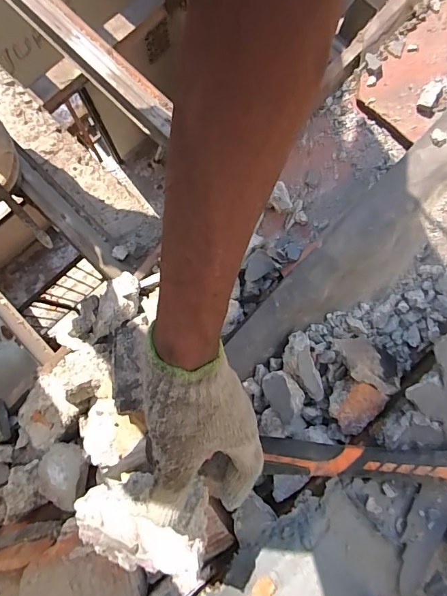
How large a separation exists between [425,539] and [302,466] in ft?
0.433

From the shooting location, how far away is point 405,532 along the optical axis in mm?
423

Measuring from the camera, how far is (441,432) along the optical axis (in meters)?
0.424

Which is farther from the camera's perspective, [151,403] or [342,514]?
[342,514]

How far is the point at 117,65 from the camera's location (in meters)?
0.634

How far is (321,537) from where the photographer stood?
0.432 m

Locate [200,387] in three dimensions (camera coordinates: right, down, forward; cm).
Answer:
(-1.5, 5.6, 26.7)

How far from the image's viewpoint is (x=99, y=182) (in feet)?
2.639

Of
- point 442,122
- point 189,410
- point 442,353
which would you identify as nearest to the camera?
point 189,410

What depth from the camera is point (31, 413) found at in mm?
626

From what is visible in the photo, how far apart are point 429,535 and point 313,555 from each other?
112 millimetres

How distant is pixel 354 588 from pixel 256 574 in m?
0.095

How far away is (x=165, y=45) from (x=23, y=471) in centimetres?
106.8

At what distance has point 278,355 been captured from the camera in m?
0.524

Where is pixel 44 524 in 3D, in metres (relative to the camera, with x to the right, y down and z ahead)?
(-0.258, 0.324, 0.612)

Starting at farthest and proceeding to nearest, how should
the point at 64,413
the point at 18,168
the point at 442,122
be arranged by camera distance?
the point at 18,168, the point at 64,413, the point at 442,122

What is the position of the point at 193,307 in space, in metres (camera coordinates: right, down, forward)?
(-0.018, 0.005, 0.248)

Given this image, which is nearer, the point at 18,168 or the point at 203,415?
the point at 203,415

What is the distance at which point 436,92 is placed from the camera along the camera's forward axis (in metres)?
0.479

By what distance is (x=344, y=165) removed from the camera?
52.9 cm

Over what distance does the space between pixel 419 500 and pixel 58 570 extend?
414mm

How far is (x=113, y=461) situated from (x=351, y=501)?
305 millimetres
